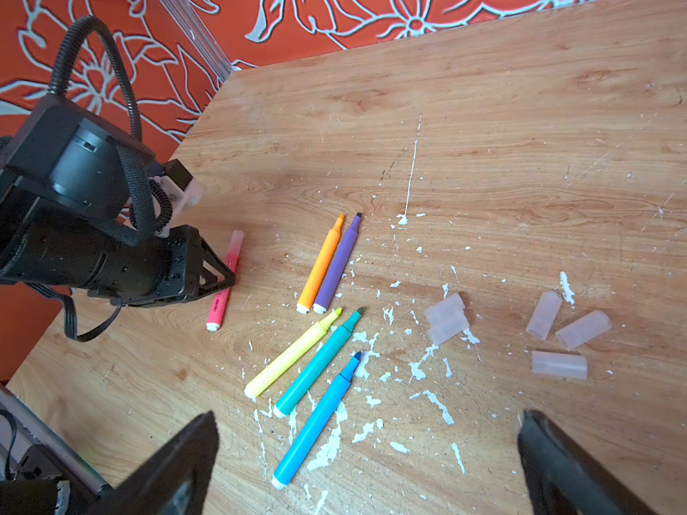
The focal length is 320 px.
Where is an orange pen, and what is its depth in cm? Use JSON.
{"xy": [330, 242], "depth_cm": 38.2}
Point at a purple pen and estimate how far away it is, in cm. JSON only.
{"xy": [334, 274], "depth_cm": 35.9}
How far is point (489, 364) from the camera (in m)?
0.27
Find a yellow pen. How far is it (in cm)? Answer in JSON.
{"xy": [280, 364], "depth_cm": 32.5}
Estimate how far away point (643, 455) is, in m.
0.21
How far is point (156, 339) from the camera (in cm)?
42.2
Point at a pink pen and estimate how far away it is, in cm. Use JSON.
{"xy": [220, 301], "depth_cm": 39.9}
